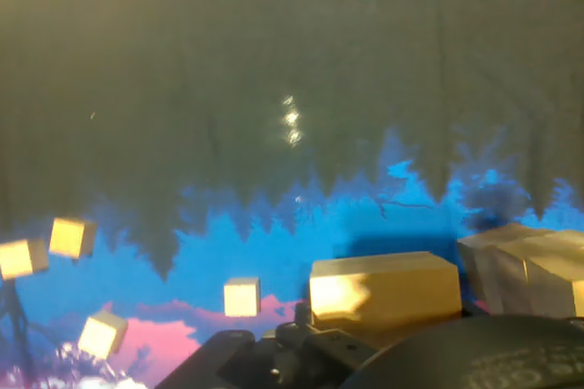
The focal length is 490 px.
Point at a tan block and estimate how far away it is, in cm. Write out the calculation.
Pixel: (105, 326)
Edges: (85, 327), (121, 342)
Size in pixels = √((121 - 85)² + (342 - 327)²) = 39 px
Physical size ≈ 3.7 cm
Distance = focal length × physical size / size in pixels = 490 × 3.7 / 39 = 46.5 cm
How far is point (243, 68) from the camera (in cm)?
47.7
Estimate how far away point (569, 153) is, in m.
0.475
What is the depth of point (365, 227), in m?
0.485
